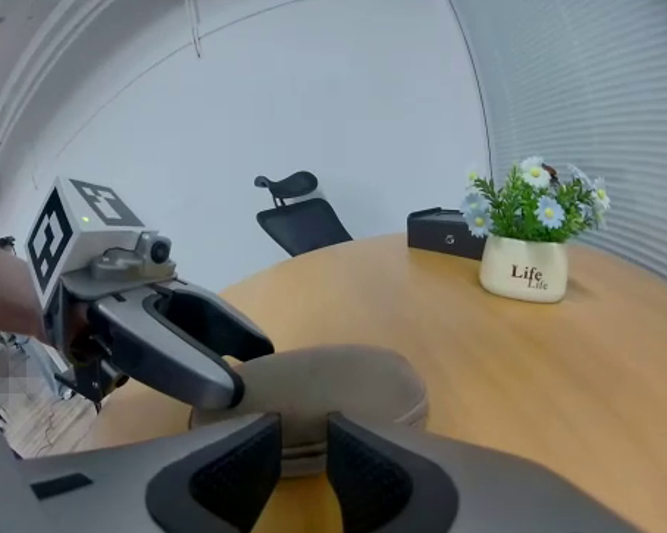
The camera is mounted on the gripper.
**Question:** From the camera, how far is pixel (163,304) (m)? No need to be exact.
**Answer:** 0.13 meters

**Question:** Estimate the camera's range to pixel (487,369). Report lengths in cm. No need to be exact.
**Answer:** 17 centimeters

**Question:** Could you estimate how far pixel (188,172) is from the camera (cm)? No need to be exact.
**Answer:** 124 centimeters

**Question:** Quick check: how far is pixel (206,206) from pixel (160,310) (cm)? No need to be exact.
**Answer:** 143 centimeters

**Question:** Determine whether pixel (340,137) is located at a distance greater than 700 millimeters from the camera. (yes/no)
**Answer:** yes

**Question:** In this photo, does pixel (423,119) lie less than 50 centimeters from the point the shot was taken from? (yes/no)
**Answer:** no

